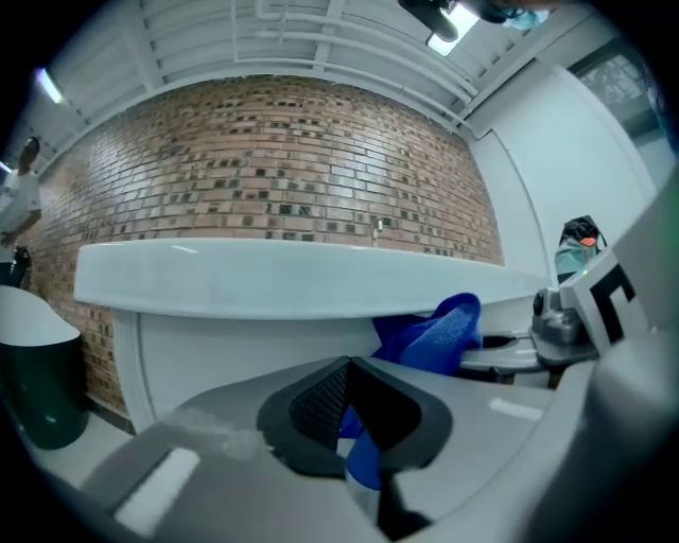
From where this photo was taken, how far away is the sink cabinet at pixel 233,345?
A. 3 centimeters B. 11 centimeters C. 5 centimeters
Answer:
B. 11 centimeters
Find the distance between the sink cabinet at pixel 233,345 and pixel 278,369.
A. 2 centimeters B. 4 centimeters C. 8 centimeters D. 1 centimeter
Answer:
B. 4 centimeters
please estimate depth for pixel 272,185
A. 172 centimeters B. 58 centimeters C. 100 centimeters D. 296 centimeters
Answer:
B. 58 centimeters
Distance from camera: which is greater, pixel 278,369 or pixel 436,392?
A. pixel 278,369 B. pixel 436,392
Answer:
A. pixel 278,369
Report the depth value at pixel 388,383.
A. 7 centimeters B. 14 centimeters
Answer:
A. 7 centimeters
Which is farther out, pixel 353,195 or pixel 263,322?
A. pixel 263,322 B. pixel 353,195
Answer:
B. pixel 353,195
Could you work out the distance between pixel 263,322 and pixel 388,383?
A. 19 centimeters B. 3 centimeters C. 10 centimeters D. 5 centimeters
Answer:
C. 10 centimeters
